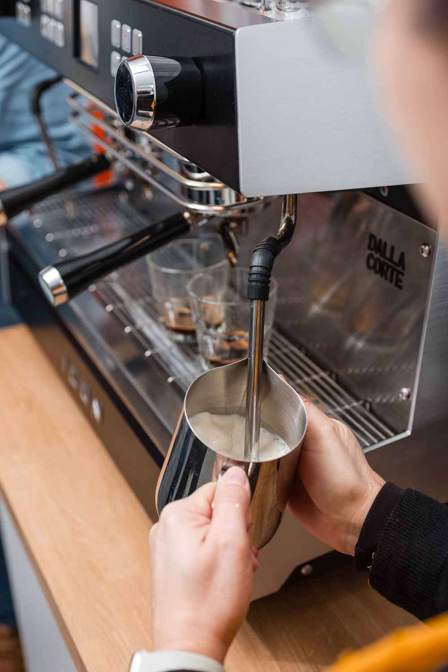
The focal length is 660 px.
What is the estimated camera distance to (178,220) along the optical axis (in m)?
0.66

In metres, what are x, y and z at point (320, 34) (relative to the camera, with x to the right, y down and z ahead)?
(0.06, -0.18, 0.39)

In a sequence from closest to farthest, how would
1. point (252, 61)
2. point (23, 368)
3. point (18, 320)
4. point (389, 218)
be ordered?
point (252, 61) → point (389, 218) → point (23, 368) → point (18, 320)

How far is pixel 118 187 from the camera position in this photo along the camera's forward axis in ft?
3.68

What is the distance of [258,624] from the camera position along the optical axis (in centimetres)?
63

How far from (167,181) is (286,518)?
1.62 feet

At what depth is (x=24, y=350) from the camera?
1.04m

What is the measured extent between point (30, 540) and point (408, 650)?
563 mm

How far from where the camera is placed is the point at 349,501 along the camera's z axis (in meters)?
0.52

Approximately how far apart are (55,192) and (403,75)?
59cm

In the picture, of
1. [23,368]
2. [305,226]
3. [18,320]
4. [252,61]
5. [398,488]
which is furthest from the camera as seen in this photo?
[18,320]

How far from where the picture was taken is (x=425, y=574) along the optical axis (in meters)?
0.47

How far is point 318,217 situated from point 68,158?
1.16 meters

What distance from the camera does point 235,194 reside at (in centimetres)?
60

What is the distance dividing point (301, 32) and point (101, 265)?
1.07 feet

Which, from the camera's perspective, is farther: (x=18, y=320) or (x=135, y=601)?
(x=18, y=320)

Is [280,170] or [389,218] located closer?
[280,170]

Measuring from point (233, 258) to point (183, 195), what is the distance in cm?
10

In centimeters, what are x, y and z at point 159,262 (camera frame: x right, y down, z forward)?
(-8, -10, 86)

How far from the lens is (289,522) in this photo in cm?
57

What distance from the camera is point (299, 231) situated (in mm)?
720

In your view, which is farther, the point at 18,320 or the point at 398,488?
the point at 18,320

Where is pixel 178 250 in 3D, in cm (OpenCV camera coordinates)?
(-6, -12, 91)
